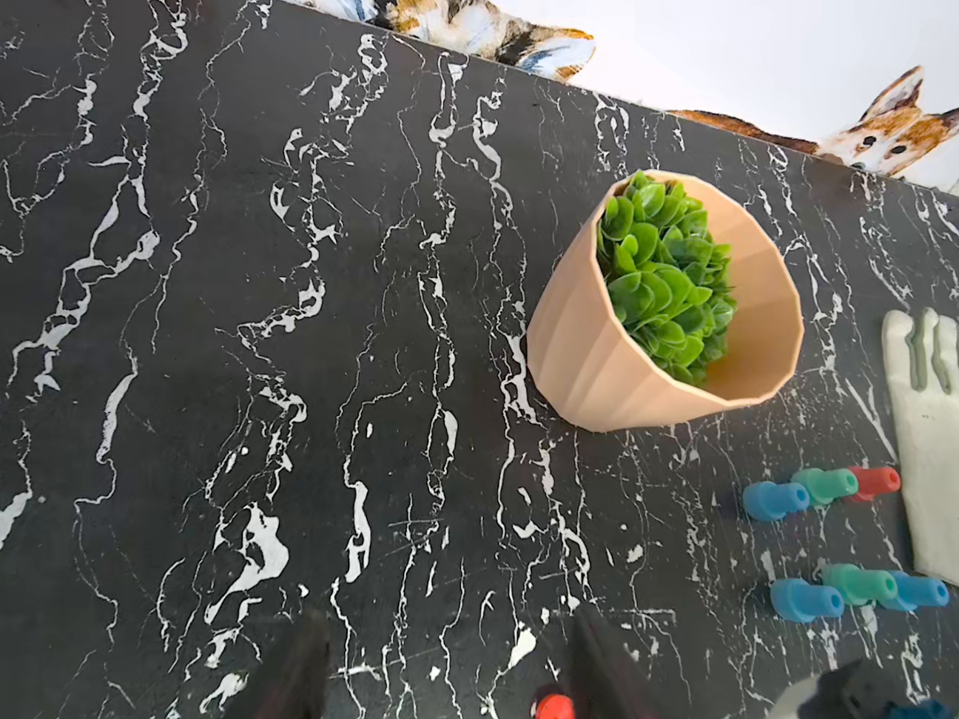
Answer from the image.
**my fingertips and the beige pot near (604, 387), less than 50 centimeters apart? Return JSON.**
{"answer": true}

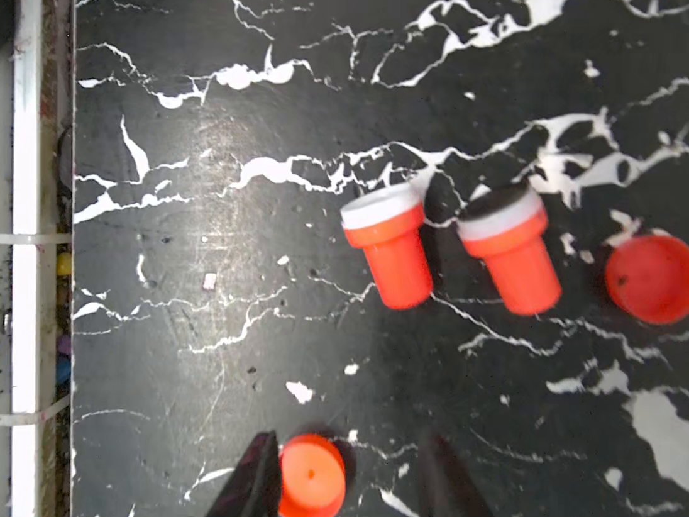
**my fingertips and the small red cap near (654, 270), less than 5 centimeters apart? Return JSON.**
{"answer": false}

